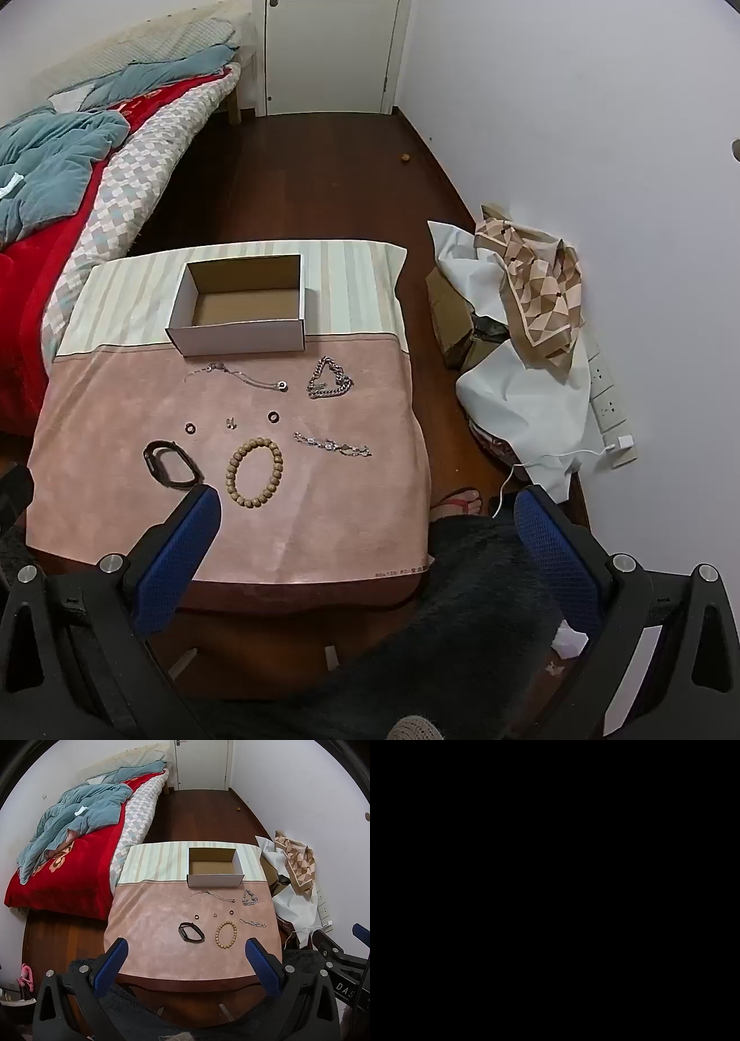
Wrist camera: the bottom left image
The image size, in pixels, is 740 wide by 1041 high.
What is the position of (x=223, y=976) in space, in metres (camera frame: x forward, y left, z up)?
(0.344, -0.105, -0.220)

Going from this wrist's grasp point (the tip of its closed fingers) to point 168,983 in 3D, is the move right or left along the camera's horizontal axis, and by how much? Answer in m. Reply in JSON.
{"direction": "left", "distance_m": 0.046}

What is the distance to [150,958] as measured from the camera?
1.229 ft

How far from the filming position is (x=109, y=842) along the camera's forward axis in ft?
1.764

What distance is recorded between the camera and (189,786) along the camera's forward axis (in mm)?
1852

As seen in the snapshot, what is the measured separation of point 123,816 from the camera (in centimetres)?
66.4

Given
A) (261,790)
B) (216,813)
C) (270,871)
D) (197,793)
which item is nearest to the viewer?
(270,871)

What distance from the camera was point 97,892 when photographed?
51.5 cm

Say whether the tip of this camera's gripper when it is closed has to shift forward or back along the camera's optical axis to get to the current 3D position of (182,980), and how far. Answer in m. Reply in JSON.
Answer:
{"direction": "forward", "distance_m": 0.213}

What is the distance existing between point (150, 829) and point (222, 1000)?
1.595 m

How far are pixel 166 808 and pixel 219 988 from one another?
190.7 centimetres

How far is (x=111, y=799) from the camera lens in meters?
0.623

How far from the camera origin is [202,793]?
5.972 feet

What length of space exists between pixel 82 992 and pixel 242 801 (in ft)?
7.378

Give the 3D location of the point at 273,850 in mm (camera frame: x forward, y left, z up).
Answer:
(895, -672, 359)

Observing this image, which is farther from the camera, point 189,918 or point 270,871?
point 270,871

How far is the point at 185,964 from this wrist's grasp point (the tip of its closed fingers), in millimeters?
280

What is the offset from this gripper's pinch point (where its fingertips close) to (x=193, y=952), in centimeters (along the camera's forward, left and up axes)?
(25.1, -1.9, -12.1)

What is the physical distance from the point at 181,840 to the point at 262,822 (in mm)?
934

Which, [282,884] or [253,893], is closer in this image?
[253,893]

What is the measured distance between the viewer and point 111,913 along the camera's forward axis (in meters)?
0.443

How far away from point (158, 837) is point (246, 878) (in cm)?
105.4

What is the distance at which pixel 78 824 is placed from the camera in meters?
0.573

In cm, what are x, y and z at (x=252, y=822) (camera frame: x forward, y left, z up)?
(140.2, -79.6, 90.0)

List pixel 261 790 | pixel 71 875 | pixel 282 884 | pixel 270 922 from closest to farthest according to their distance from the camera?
pixel 270 922
pixel 71 875
pixel 282 884
pixel 261 790

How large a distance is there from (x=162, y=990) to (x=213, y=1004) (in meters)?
0.515

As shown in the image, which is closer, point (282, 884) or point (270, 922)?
point (270, 922)
